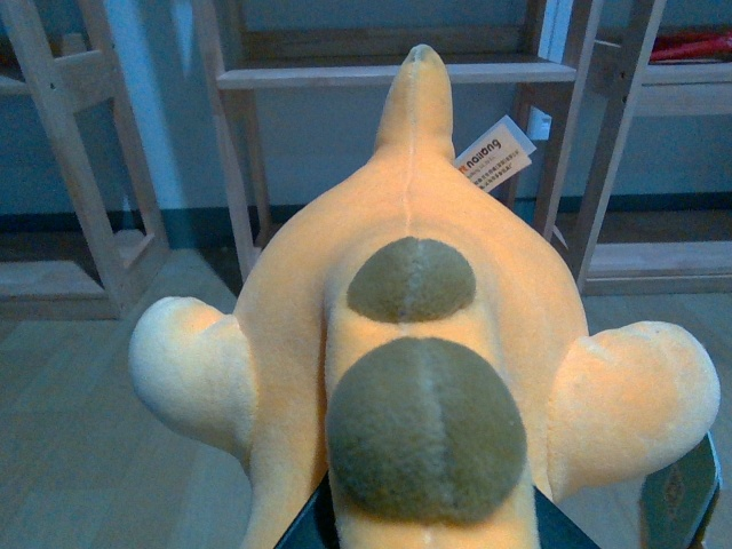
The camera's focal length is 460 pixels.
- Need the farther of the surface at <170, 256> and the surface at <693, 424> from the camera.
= surface at <170, 256>
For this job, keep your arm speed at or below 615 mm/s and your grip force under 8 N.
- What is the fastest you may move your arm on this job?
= 615 mm/s
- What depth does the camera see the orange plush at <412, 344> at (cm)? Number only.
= 6.7
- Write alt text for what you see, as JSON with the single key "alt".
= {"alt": "A yellow-orange plush toy with two olive-grey oval patches, in front of pale wooden shelves in a dim room"}
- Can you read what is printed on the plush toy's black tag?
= The tag is white, not black, and the large word on it looks like "nailong".
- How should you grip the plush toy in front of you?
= Gently, around its soft body, not by the tag.
